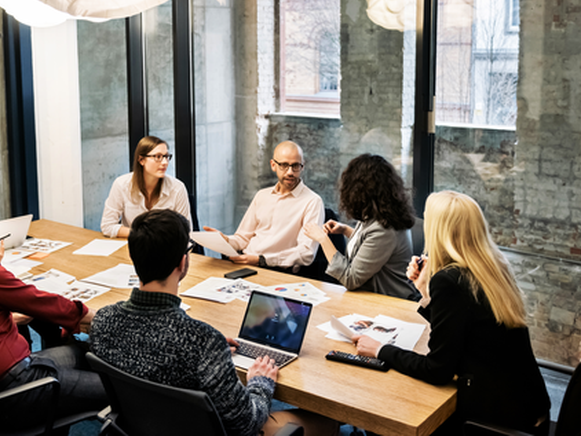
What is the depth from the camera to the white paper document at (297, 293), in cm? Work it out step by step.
Opposite edges: (256, 288), (329, 298)
True size across the view ~ 34.7 cm
Apparent size = sqrt((329 - 256)**2 + (298 - 288)**2) = 74 px
Focal length ~ 710 px
Depth = focal length * true size / apparent size = 710 * 34.7 / 74 = 332.9 cm
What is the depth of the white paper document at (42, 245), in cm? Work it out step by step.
Opposite edges: (22, 243), (70, 244)
True size across the view ~ 28.9 cm
Apparent size = sqrt((70 - 22)**2 + (244 - 243)**2) = 48 px
Depth = focal length * true size / apparent size = 710 * 28.9 / 48 = 427.5 cm
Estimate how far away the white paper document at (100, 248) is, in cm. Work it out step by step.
Opposite edges: (73, 253), (127, 240)
True size across the view ~ 32.7 cm
Apparent size = sqrt((127 - 73)**2 + (253 - 240)**2) = 56 px
Depth = focal length * true size / apparent size = 710 * 32.7 / 56 = 414.6 cm
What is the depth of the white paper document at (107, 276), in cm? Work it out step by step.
Opposite edges: (80, 279), (138, 279)
True size across the view ~ 29.8 cm
Apparent size = 138 - 80 = 58 px
Depth = focal length * true size / apparent size = 710 * 29.8 / 58 = 364.8 cm
